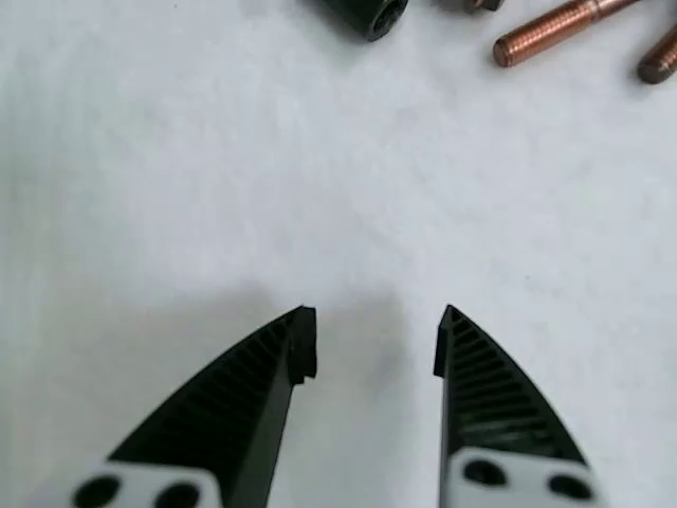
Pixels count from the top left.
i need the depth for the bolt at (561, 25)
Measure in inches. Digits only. 5.5
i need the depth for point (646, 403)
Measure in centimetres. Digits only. 13.0
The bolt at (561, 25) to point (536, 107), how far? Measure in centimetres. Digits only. 2.3
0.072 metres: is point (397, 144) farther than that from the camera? yes
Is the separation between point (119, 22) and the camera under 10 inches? yes
